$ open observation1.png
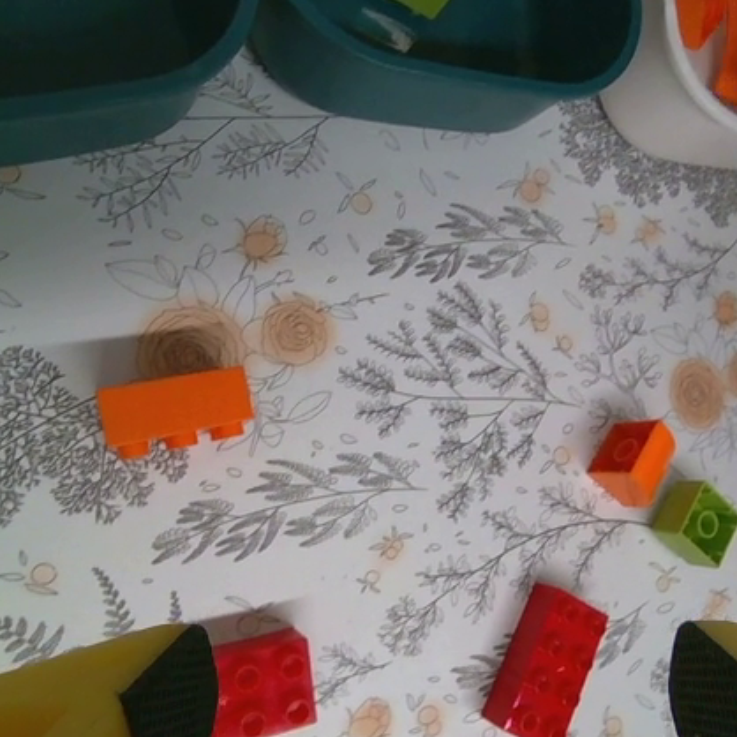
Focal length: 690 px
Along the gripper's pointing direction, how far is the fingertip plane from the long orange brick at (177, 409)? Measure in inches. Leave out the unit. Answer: 5.2
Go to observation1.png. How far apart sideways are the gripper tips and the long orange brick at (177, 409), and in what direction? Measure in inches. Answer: left by 3.4
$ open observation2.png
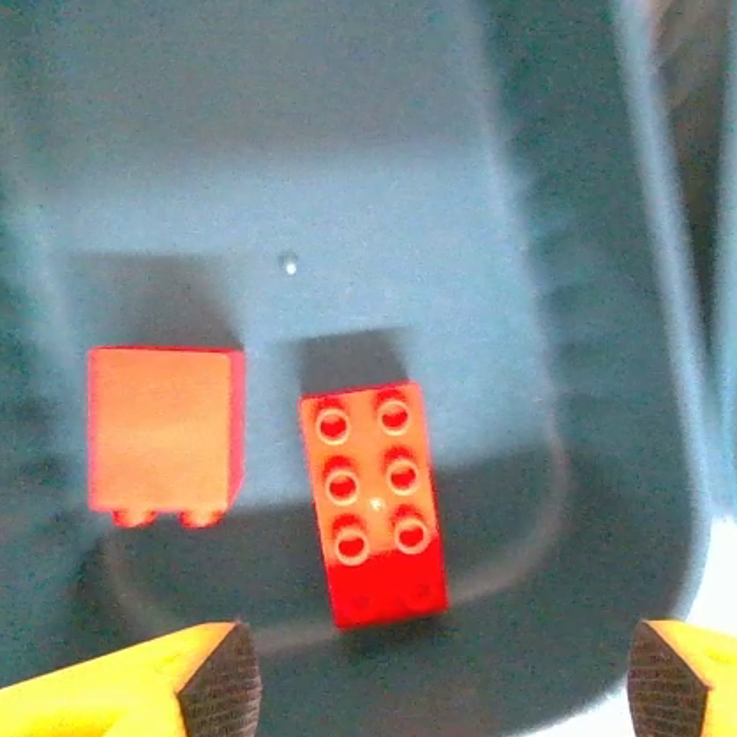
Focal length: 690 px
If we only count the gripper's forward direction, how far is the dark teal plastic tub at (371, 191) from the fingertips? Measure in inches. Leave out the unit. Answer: 5.3
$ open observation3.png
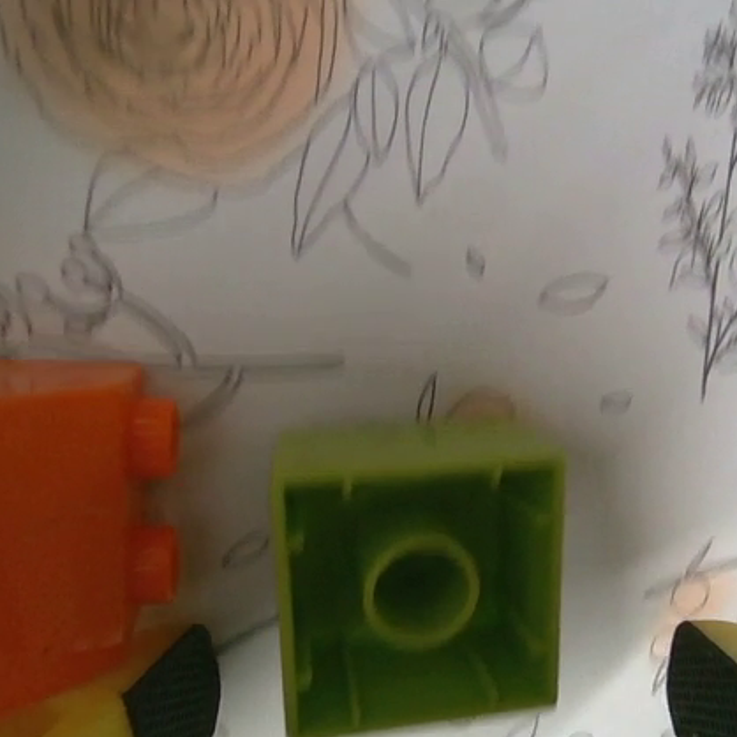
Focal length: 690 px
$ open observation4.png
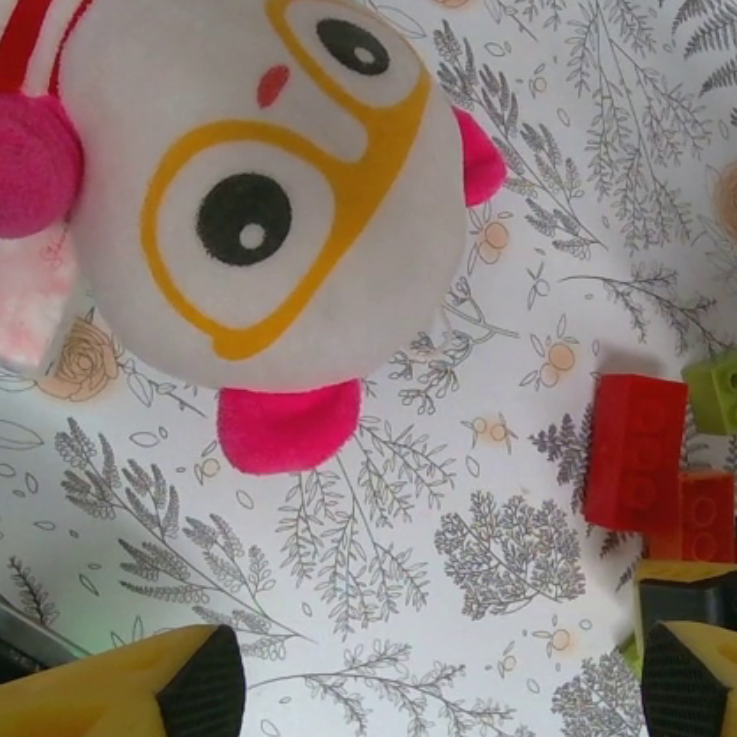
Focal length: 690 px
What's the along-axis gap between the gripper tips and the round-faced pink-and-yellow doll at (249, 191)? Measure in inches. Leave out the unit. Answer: 3.7
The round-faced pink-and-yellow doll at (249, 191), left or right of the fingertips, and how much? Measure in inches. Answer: left by 1.7
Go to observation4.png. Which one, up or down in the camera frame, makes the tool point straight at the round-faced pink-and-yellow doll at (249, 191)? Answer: up
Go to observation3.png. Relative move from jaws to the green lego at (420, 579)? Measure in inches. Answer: left by 0.1; up by 0.7; back by 0.2
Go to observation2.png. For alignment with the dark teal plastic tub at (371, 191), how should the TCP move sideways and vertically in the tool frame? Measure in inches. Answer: left by 0.8; up by 1.6
